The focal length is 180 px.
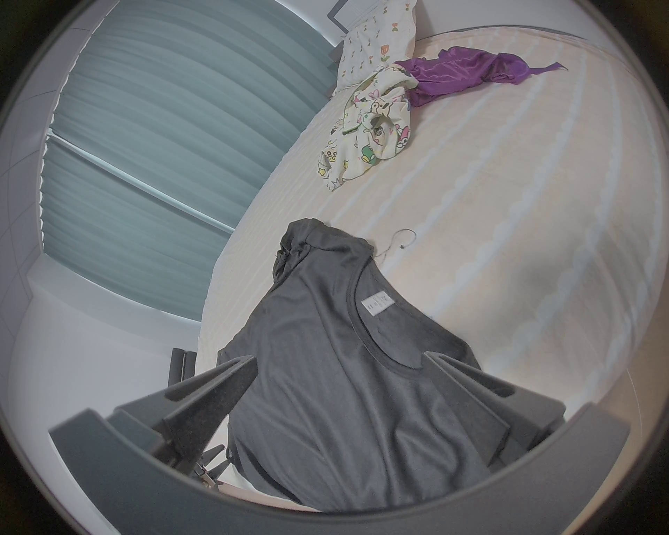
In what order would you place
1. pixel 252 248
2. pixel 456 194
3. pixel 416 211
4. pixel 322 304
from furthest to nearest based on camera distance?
pixel 252 248 > pixel 322 304 > pixel 416 211 > pixel 456 194

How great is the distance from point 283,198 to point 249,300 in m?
0.384

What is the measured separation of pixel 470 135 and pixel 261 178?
156.2 cm

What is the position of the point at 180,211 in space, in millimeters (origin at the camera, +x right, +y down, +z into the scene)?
(-1367, -499, 1262)

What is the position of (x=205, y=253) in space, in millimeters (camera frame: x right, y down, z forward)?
(-1321, -151, 1606)

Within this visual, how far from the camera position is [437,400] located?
0.122m

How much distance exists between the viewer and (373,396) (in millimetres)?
155

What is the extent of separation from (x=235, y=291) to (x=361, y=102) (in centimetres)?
68.7

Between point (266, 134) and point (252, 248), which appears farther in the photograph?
point (266, 134)

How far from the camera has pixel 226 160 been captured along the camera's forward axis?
3.872ft

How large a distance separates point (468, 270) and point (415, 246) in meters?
0.068

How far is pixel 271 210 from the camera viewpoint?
0.687 meters

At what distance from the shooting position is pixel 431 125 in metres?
0.243

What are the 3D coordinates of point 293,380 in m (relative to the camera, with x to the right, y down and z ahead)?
(-0.063, 0.174, 0.248)

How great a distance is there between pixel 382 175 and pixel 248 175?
4.763ft

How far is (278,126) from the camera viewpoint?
45.67 inches

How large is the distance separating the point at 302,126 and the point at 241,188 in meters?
0.723

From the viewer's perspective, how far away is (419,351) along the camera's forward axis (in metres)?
0.154

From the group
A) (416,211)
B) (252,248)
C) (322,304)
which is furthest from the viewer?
(252,248)

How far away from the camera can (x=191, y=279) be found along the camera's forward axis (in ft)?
5.678

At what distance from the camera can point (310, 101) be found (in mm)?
1109

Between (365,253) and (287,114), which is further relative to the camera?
(287,114)

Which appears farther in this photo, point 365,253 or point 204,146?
point 204,146
